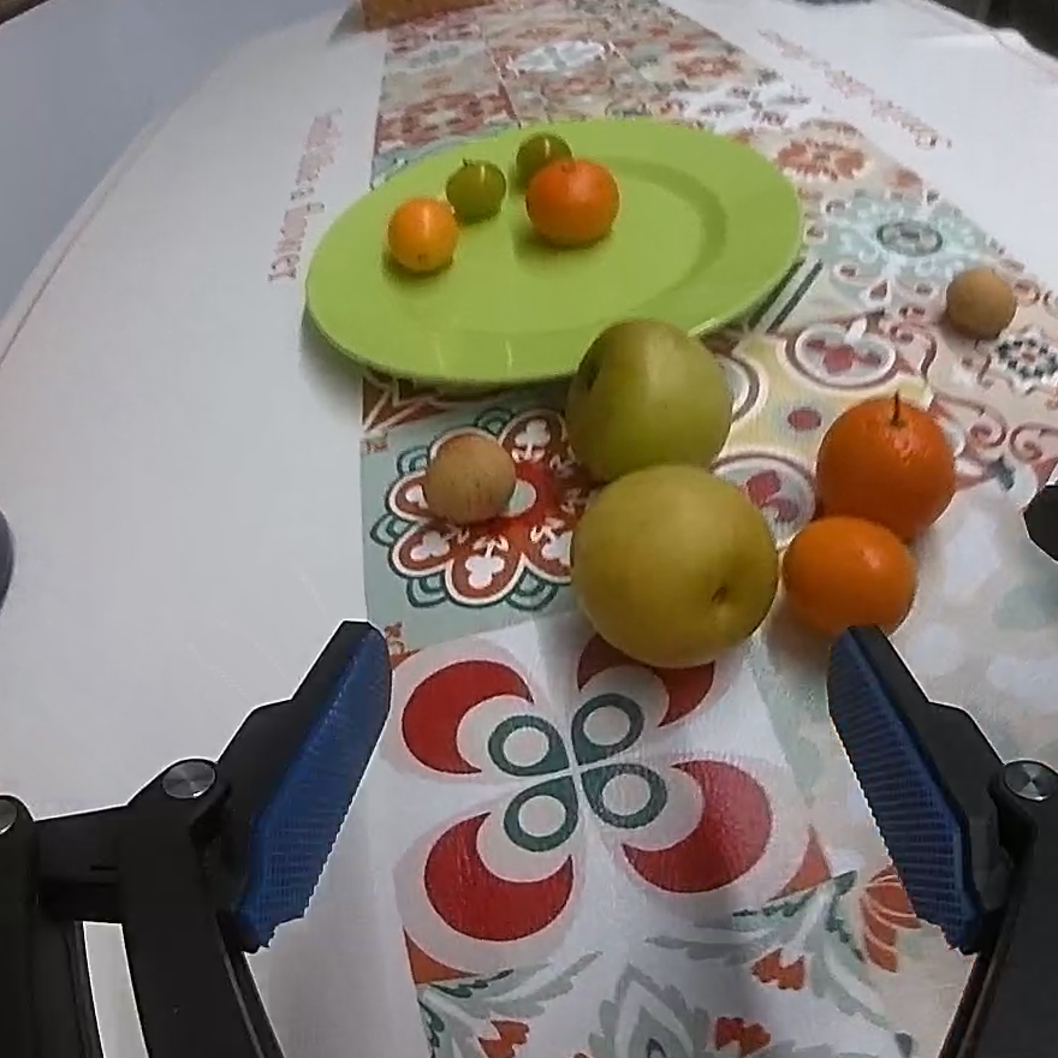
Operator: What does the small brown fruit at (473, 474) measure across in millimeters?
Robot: 26 mm
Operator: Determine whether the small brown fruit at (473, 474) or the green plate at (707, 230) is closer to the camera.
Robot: The small brown fruit
